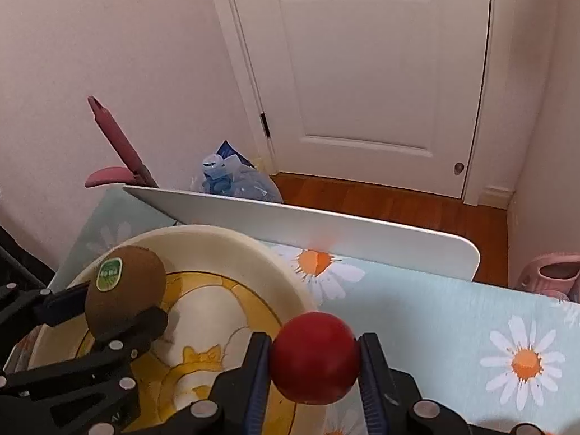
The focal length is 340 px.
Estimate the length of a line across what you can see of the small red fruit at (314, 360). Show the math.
True size ≈ 3.1 cm
Edge pixels: (314, 311), (314, 404)
Apparent size = 404 − 311 = 93 px
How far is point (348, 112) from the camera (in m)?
1.083
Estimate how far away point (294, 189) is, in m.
1.369
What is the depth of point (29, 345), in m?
0.174
